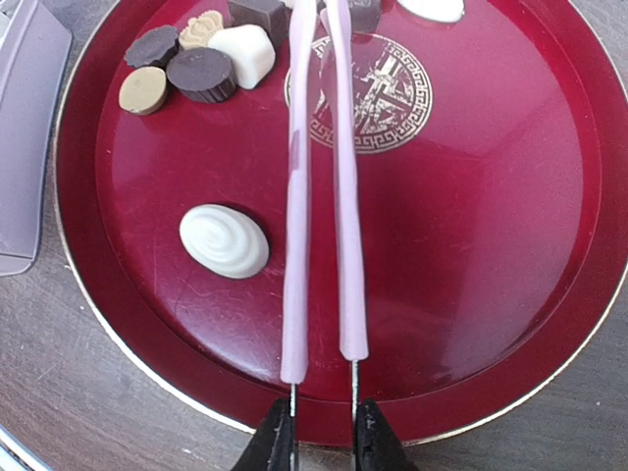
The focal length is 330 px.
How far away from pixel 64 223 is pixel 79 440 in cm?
12.2

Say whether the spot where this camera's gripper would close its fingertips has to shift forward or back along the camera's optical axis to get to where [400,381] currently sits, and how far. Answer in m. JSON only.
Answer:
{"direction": "forward", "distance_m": 0.034}

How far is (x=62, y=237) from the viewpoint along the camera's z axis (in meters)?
0.115

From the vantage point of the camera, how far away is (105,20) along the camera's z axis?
13.4cm

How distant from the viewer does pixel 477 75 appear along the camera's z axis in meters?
0.145

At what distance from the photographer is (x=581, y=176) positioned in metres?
0.136

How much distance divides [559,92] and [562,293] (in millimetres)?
113

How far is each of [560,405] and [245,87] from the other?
0.222 meters

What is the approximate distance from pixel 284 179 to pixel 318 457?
0.124m

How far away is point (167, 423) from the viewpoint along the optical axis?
0.423 feet

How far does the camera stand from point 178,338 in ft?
0.426

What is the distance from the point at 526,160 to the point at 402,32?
0.298 feet

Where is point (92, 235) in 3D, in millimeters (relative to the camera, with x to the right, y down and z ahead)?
(-104, 1, 130)

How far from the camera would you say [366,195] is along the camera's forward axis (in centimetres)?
13.8

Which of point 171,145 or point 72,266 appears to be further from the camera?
point 171,145

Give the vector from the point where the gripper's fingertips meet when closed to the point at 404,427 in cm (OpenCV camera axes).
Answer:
(3.0, 1.8, 1.5)

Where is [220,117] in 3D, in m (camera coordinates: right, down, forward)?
(-0.046, -0.055, 0.146)

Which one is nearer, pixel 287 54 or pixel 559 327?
pixel 559 327

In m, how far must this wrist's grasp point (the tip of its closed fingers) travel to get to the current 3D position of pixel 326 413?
0.030

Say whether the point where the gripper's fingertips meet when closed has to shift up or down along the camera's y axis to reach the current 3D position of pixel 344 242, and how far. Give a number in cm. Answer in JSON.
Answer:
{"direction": "up", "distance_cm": 5.2}

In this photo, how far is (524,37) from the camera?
0.150 m

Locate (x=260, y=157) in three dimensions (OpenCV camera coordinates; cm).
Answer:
(-2.6, -3.3, 14.2)

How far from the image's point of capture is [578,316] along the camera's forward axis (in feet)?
0.366

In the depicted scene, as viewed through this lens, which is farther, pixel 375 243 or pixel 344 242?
pixel 375 243

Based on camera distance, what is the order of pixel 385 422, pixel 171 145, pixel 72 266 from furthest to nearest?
1. pixel 171 145
2. pixel 72 266
3. pixel 385 422

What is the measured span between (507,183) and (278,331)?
122 mm

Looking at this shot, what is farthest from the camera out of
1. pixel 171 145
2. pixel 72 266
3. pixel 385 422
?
pixel 171 145
